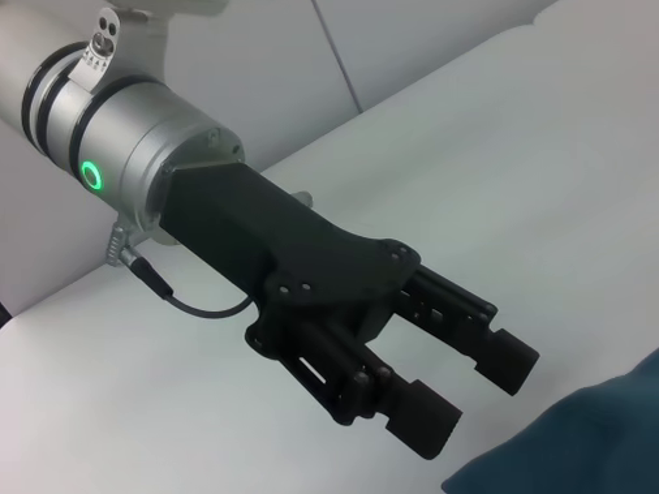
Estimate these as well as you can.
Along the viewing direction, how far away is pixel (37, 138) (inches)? 13.2 in.
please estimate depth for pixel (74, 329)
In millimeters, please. 644 mm.
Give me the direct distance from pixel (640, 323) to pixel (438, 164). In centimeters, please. 25.1 cm.
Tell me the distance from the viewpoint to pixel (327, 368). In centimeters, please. 26.3 cm.
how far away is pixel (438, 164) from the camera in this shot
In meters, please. 0.607 m.
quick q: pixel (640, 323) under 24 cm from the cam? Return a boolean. False
